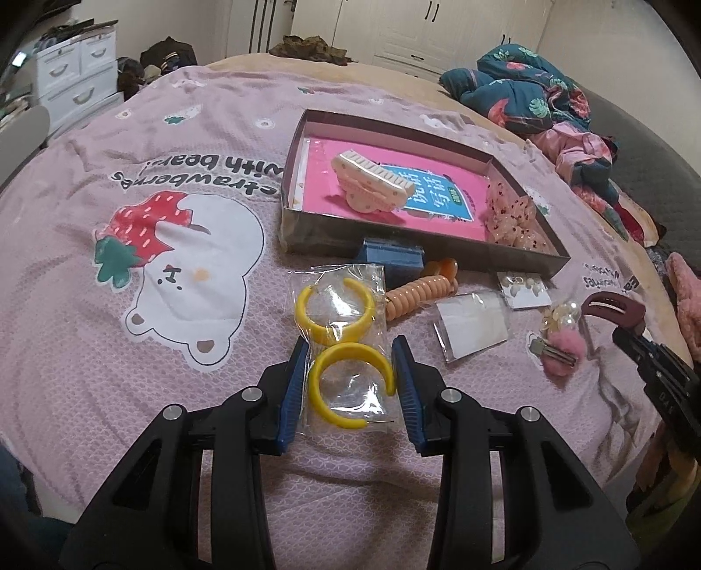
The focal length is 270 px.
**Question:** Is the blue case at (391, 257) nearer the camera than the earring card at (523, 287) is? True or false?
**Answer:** True.

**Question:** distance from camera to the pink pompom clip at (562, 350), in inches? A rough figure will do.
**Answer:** About 6 inches.

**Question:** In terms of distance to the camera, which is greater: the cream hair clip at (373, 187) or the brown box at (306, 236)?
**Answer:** The cream hair clip.

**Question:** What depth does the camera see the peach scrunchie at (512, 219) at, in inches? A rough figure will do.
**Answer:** About 10 inches.

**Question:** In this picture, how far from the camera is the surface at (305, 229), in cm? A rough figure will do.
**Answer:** About 18 centimetres.

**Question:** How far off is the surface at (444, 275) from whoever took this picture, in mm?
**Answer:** About 194 millimetres.

